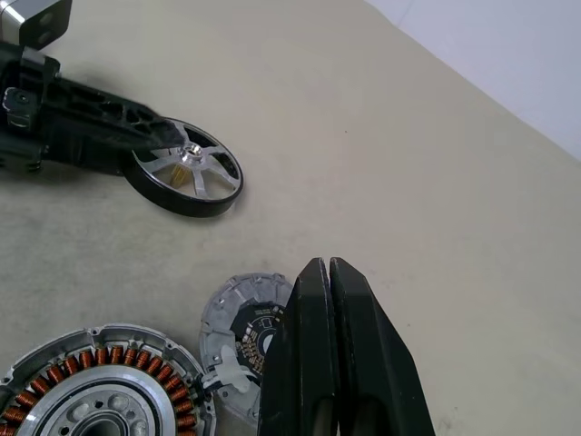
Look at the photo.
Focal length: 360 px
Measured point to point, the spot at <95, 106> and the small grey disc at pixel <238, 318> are 6 inches apart.
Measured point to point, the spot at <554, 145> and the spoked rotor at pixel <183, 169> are 24 inches apart.
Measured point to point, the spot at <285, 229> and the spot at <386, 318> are 7 inches apart.
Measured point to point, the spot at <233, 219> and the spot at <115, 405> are 5 inches apart.
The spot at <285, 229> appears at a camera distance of 10 inches.
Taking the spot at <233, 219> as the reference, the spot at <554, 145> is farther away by 13 inches.
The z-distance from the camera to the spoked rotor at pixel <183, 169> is 9 inches.
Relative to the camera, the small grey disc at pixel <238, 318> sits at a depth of 7 inches.
